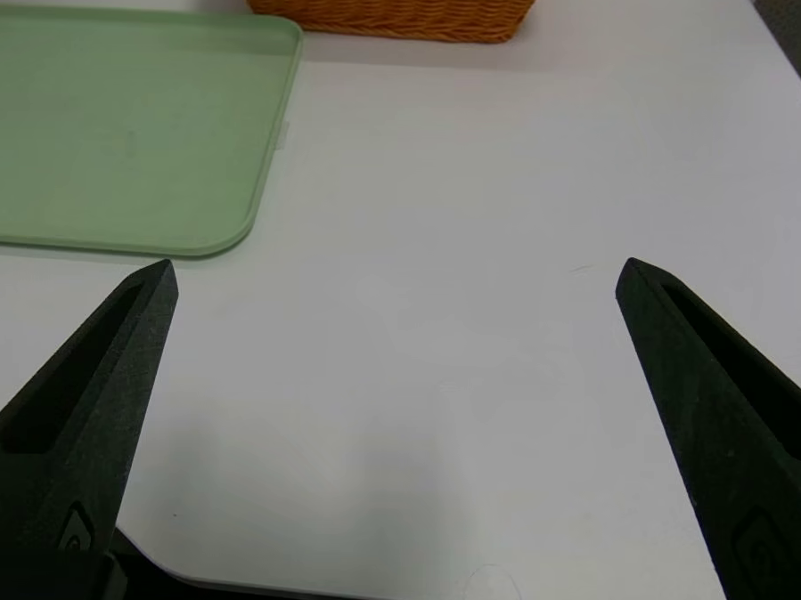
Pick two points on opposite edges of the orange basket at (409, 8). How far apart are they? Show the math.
Actual span ~ 22.4 cm
Edge pixels: (253, 10), (527, 10)
Span in the image = 527 - 253 = 274 px
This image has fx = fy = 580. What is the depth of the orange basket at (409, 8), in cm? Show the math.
Distance = focal length * actual span / span in the image = 580 * 22.4 / 274 = 47.4 cm
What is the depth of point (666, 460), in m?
0.266
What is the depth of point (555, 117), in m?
0.423
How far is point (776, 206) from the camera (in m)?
0.367
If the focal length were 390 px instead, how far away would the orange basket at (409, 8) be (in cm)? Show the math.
Distance = focal length * actual span / span in the image = 390 * 22.4 / 274 = 31.9 cm
